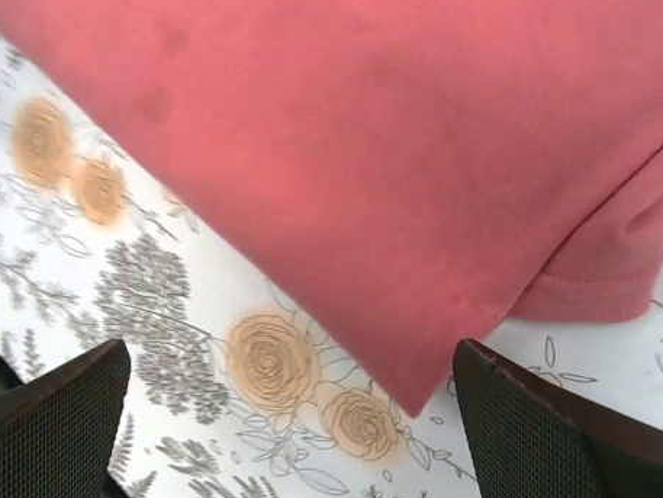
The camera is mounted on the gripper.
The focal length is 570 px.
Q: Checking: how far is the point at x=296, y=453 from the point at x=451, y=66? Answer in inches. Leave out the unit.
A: 5.8
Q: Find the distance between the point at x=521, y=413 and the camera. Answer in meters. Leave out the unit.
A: 0.105
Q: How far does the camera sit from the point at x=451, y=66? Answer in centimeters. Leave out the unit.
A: 15.6
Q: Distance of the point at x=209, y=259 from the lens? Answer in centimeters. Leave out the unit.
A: 22.1
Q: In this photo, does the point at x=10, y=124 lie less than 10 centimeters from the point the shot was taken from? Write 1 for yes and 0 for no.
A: 0
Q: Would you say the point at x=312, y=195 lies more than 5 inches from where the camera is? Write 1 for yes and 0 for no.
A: 1
